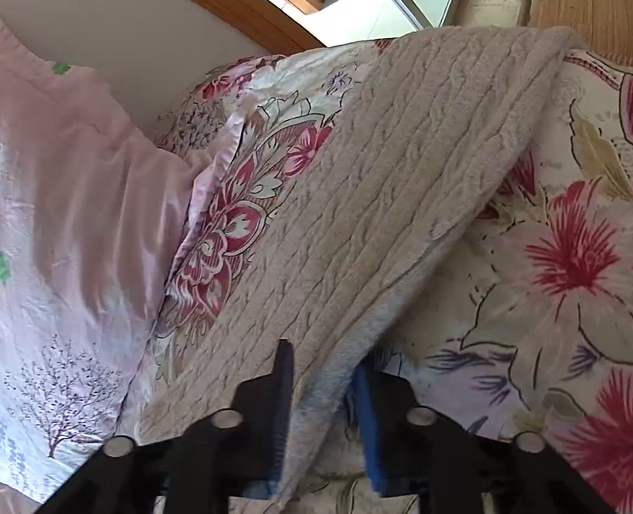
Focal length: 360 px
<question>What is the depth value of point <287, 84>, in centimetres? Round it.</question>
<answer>22 centimetres</answer>
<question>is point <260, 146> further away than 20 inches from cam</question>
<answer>nope</answer>
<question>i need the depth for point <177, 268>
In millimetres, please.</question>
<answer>248 millimetres</answer>
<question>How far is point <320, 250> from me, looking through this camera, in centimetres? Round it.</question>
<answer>14 centimetres</answer>
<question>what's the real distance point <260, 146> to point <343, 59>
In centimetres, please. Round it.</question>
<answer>7 centimetres</answer>
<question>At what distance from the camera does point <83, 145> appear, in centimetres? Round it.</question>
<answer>22 centimetres</answer>
